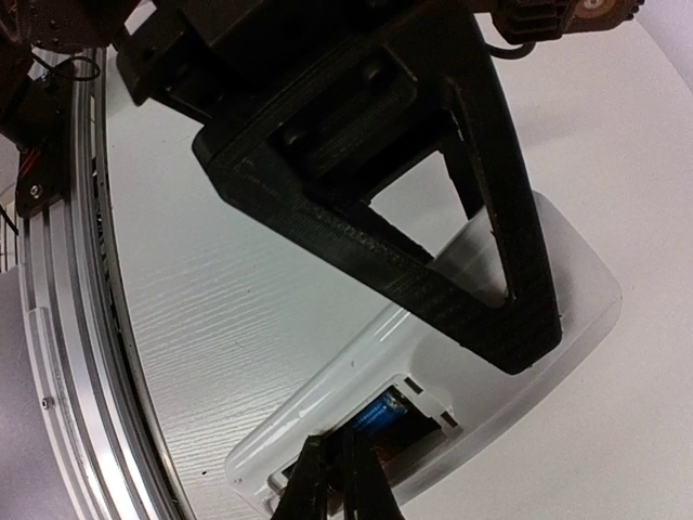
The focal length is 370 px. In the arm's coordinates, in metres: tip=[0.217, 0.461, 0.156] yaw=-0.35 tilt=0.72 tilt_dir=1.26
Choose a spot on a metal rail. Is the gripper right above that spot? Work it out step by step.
Metal rail: at (65, 326)
Where the gripper would land: (336, 450)
Gap right in the image ≈ -0.238 m
Gap up in the image ≈ 0.043 m
Image right, in the arm's axes = (cos(yaw), sin(yaw)) = (cos(-0.35), sin(-0.35)) = (0.939, -0.343)
Image up, in the arm's axes = (-sin(yaw), cos(yaw)) = (0.343, 0.939)
Move = gap right × image right + gap up × image up = -0.238 × (0.939, -0.343) + 0.043 × (0.343, 0.939) = (-0.209, 0.122) m
New position = tip + move = (0.217, 0.461) + (-0.209, 0.122) = (0.008, 0.583) m
Distance to move = √((-0.209)² + 0.122²) = 0.242 m
Lined up (within 0.02 m)? 0.242 ≥ 0.02, so no
